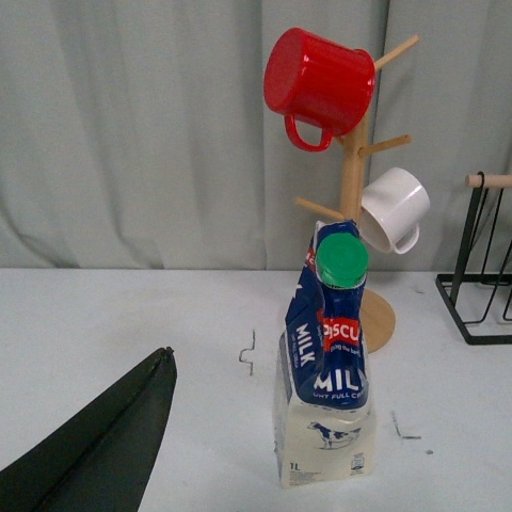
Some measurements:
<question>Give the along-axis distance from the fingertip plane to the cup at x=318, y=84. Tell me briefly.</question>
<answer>The approach depth from the fingertips to the cup at x=318, y=84 is about 27.4 centimeters.</answer>
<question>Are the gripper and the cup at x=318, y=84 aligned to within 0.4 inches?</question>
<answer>No</answer>
